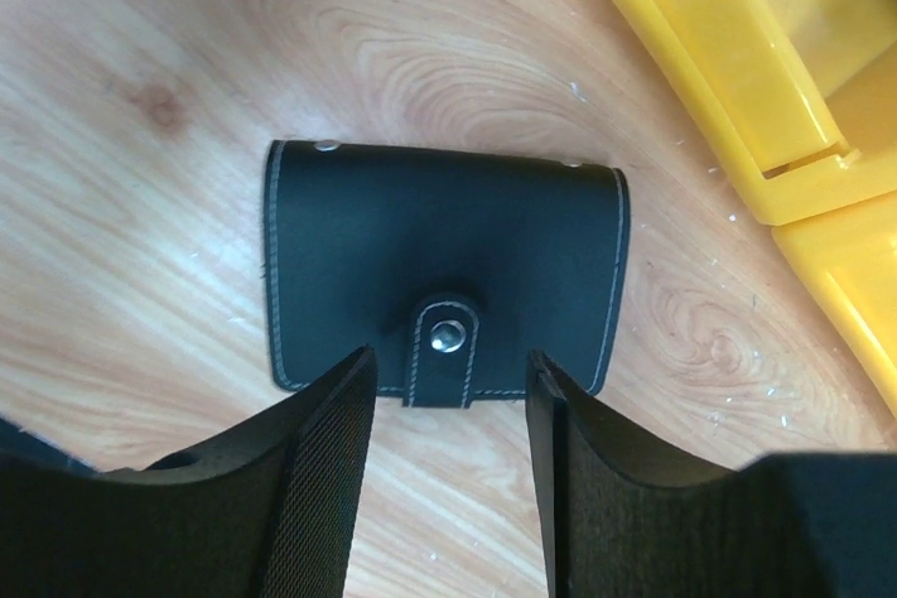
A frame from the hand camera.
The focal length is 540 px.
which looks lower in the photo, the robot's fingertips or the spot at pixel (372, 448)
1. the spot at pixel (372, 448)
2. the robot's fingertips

1

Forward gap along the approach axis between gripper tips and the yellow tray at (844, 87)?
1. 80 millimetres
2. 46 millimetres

1

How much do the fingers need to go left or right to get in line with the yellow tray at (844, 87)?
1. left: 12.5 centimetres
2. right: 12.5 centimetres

2

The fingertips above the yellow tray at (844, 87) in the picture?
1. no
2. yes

1

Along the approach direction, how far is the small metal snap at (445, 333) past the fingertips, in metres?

0.011 metres

